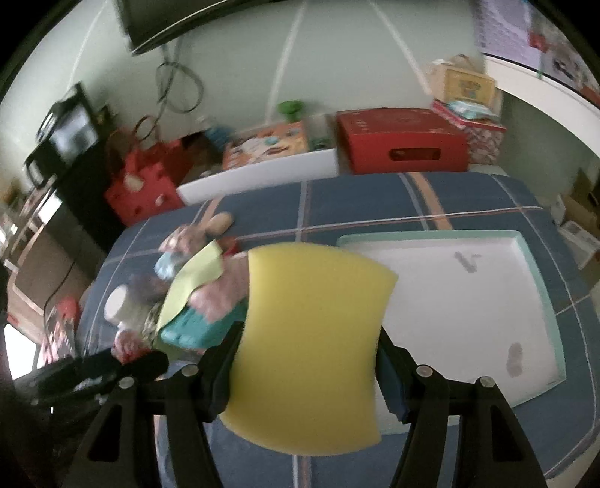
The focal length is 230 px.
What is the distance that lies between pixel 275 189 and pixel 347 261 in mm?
399

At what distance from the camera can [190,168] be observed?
580 millimetres

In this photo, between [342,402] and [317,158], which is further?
[317,158]

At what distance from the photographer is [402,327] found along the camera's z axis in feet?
0.777

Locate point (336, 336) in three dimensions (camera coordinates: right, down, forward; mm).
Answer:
(13, 28, 87)

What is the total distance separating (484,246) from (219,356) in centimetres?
36.0

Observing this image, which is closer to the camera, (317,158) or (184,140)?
(317,158)

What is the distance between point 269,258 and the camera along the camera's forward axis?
0.098m

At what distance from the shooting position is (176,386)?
0.063 metres

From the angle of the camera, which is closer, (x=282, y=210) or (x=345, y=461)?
(x=345, y=461)

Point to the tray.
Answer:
(540, 297)

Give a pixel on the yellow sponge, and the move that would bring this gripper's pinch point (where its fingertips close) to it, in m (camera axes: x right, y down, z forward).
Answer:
(311, 338), offset (0.002, -0.008, -0.044)

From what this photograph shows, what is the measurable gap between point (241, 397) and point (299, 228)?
31.1 cm

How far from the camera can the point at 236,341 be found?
0.095 m

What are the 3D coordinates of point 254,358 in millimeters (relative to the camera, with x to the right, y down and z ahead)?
(-19, 37, 84)

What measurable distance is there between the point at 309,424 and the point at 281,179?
0.498 meters

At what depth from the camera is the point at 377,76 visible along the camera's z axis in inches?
20.34

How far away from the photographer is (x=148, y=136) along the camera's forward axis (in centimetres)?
62.3

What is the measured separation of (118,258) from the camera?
1.445ft
